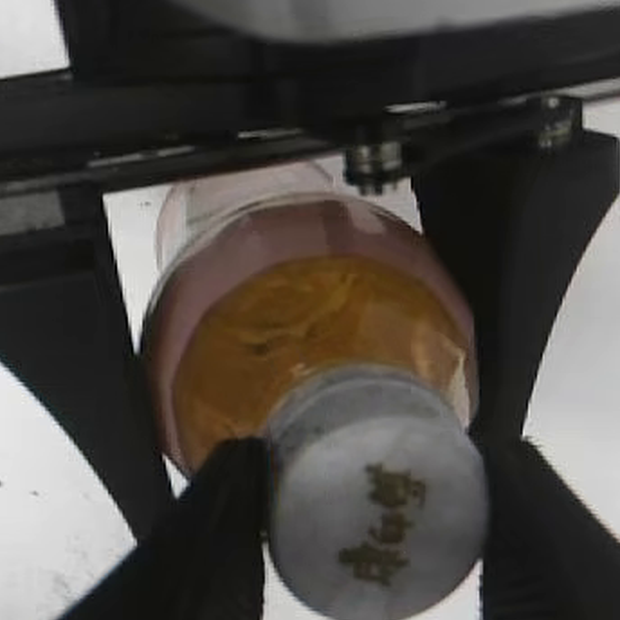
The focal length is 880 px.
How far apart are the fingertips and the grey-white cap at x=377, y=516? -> 0.7 in
